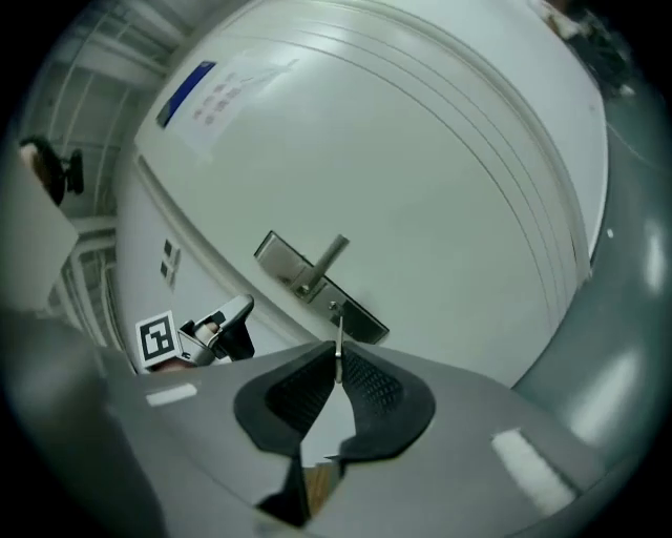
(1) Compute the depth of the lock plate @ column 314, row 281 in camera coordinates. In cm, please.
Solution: 31.3 cm
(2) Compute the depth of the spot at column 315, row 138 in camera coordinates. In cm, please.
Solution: 26.5 cm
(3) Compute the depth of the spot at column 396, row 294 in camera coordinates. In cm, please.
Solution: 31.0 cm
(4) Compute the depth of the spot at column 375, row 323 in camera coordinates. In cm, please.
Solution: 32.1 cm
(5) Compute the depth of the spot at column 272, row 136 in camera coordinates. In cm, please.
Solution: 26.5 cm
